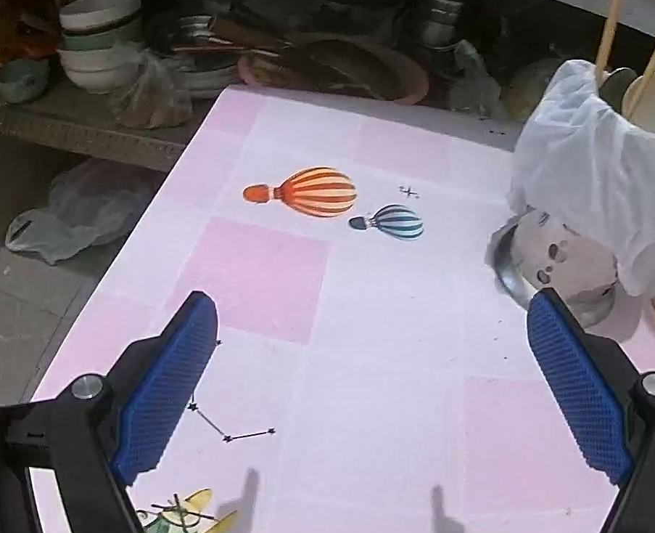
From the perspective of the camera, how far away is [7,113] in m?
0.604

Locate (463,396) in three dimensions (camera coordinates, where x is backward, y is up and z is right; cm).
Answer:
(-26.8, -8.5, 8.4)

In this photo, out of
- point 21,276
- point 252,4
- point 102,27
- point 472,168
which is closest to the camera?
point 472,168

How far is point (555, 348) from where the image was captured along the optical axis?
9.7cm

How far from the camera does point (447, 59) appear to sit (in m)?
0.703

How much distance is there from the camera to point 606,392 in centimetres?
7.2

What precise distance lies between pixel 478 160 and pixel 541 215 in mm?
159

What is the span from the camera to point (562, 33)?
69.7 cm

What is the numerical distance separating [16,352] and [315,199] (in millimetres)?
723

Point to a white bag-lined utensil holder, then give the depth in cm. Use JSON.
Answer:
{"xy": [611, 183], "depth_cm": 22.1}

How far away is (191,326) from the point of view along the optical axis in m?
0.105

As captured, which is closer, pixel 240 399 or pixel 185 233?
pixel 240 399

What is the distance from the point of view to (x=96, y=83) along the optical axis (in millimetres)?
609

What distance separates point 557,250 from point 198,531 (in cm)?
28.8

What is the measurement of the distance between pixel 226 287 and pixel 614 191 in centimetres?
25.9

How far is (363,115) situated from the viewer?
45.1 centimetres

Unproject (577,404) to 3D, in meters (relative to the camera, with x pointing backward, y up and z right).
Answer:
(-0.084, -0.033, 0.053)

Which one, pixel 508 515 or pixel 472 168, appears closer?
pixel 508 515

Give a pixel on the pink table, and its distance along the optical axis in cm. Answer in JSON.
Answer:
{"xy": [371, 444], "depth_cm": 24.3}
